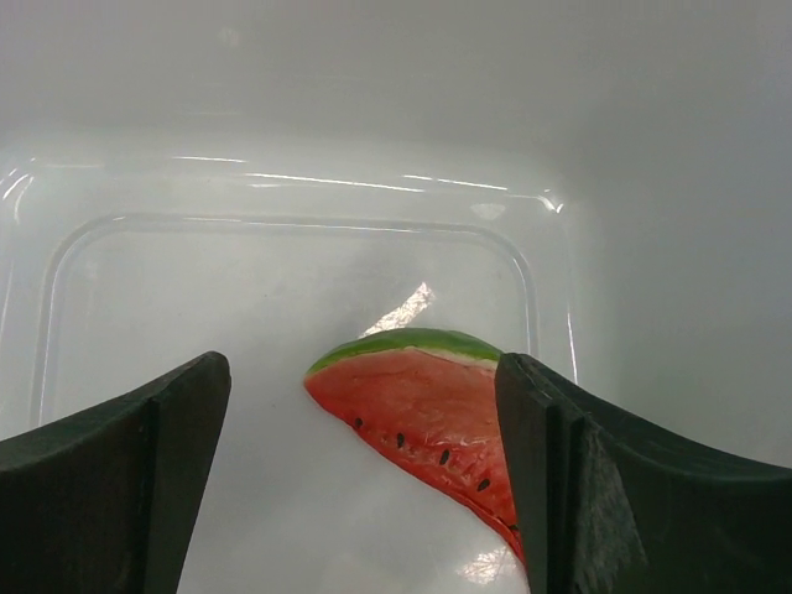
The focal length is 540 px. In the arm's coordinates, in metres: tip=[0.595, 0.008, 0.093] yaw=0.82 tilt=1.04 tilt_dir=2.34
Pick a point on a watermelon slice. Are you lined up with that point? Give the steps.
Watermelon slice: at (402, 383)
Going straight down, the gripper lands at: (354, 370)
Error right in the image ~ 0.018 m
Error up in the image ~ -0.005 m
Image right, in the arm's axes = (cos(yaw), sin(yaw)) = (cos(0.82), sin(0.82)) = (0.682, 0.731)
Image up, in the arm's axes = (-sin(yaw), cos(yaw)) = (-0.731, 0.682)
Move = error right * image right + error up * image up = 0.018 * (0.682, 0.731) + (-0.005) * (-0.731, 0.682) = (0.016, 0.010) m
New position = tip + move = (0.595, 0.008) + (0.016, 0.010) = (0.611, 0.018) m
Length of the move = sqrt(0.016**2 + 0.010**2) = 0.019 m
Lined up (within 0.02 m)? 0.019 < 0.02, so yes
